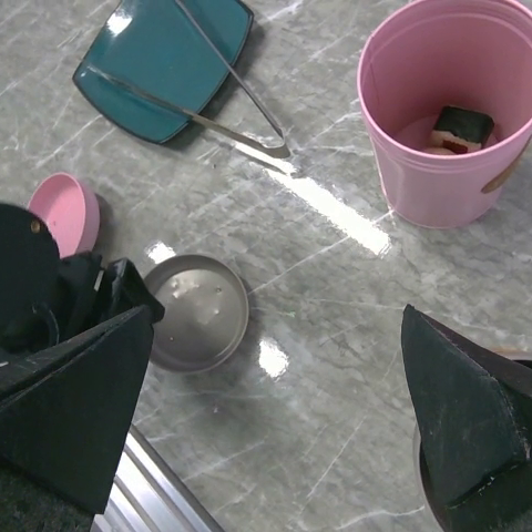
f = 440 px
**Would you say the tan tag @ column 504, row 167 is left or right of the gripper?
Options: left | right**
right

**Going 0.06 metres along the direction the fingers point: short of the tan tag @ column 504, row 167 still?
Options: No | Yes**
Yes

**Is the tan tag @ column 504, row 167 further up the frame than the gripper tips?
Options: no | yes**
yes

